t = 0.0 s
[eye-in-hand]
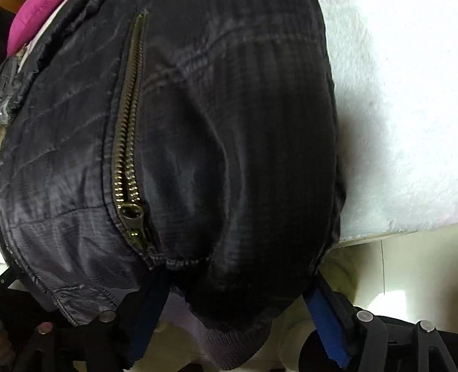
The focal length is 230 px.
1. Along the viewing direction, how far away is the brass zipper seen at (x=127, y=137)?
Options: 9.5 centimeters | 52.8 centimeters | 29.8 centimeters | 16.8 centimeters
9.5 centimeters
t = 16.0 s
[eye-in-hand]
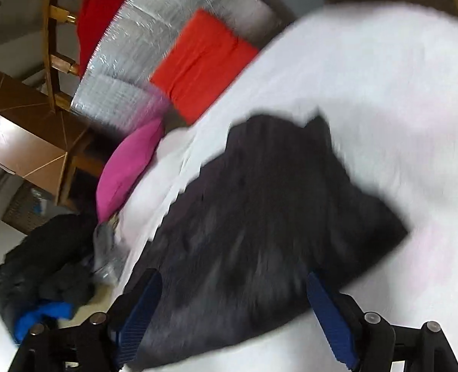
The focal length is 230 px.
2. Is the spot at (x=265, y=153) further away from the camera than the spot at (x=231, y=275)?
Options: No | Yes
Yes
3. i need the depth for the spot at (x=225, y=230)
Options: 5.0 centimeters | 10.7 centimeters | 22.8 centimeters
22.8 centimeters
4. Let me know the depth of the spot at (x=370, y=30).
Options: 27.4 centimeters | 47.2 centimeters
27.4 centimeters
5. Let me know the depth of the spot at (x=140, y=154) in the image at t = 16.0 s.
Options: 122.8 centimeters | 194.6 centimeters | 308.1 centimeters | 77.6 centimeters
77.6 centimeters
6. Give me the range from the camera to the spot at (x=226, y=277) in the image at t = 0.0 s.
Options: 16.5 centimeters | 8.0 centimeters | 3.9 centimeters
8.0 centimeters
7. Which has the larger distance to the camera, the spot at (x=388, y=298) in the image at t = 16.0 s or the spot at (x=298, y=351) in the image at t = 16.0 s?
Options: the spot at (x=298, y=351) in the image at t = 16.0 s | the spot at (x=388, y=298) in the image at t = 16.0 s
the spot at (x=298, y=351) in the image at t = 16.0 s
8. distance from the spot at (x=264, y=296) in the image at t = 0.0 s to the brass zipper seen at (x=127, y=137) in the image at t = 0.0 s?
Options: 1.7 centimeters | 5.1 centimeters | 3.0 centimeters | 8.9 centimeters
8.9 centimeters
